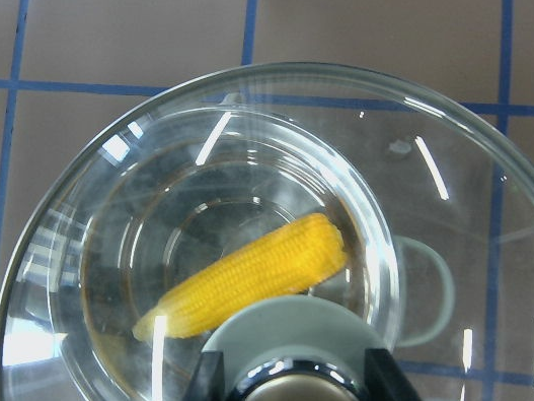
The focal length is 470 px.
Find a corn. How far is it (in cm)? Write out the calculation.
Position in the image: (256, 273)
Edge pixels: (134, 337), (340, 234)
Apparent span = √((340 - 134)² + (337 - 234)²) = 230 px
True span ≈ 14.4 cm
Distance from the camera = focal length × true span / apparent span = 470 × 14.4 / 230 = 29.4 cm
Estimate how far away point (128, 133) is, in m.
0.21
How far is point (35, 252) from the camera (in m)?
0.21
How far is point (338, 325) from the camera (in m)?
0.15
